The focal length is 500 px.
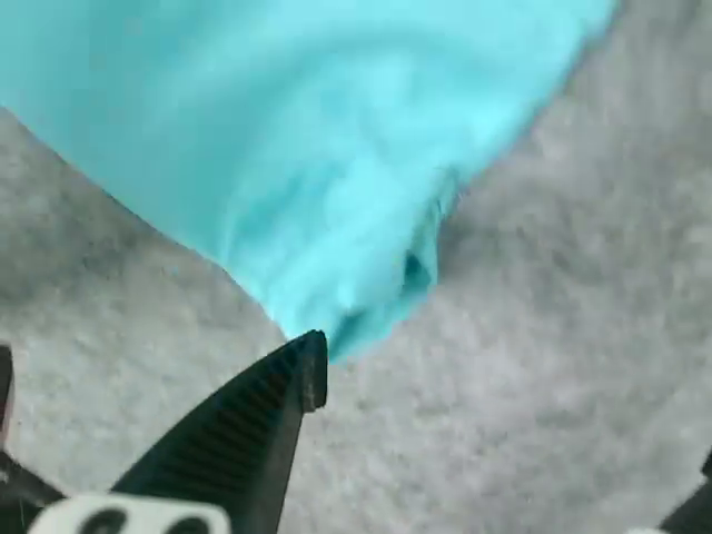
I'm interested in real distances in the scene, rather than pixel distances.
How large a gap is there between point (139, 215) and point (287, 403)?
0.304ft

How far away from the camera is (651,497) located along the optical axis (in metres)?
0.23

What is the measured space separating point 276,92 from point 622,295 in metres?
0.13

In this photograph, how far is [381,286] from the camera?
167 mm

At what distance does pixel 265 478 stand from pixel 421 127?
10.4 centimetres

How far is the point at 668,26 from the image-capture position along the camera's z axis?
133 millimetres

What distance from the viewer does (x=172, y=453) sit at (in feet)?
0.28

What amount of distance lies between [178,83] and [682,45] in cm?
13.9

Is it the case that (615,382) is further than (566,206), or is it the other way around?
(615,382)

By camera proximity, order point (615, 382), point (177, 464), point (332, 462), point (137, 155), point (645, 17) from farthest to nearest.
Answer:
point (332, 462), point (615, 382), point (137, 155), point (645, 17), point (177, 464)

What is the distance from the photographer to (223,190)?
15.8 centimetres

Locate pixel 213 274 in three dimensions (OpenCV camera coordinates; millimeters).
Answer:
(-53, 2, 173)

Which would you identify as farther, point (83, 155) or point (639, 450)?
point (639, 450)

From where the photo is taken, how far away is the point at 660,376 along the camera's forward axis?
19.1cm

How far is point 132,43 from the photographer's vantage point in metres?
0.14

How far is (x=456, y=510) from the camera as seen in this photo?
0.23 meters

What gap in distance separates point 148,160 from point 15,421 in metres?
0.14

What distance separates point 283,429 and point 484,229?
0.10 metres

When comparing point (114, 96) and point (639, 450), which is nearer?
point (114, 96)

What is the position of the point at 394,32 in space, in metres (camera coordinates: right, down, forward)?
(0.007, -0.063, 0.135)

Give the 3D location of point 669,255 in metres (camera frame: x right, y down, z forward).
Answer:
(0.099, -0.004, 0.166)

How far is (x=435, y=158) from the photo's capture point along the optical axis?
152 mm

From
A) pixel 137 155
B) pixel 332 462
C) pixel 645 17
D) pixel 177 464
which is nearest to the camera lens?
pixel 177 464
